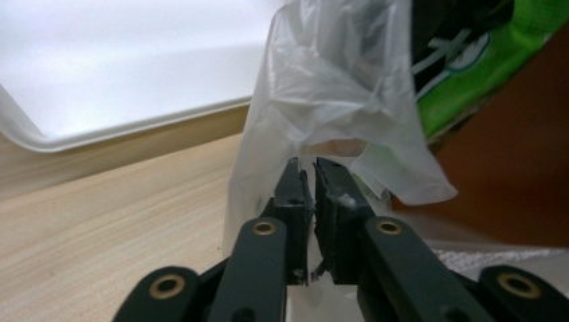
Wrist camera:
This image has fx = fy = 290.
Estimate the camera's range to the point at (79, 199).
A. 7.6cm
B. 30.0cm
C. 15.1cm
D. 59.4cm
C
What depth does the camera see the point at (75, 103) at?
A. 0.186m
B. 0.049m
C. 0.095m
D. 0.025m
A
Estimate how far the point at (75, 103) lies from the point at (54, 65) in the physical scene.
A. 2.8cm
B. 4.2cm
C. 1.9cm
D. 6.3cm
B
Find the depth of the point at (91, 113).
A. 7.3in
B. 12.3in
A
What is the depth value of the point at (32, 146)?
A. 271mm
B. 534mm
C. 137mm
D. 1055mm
C
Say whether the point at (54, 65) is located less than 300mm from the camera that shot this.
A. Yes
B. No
A
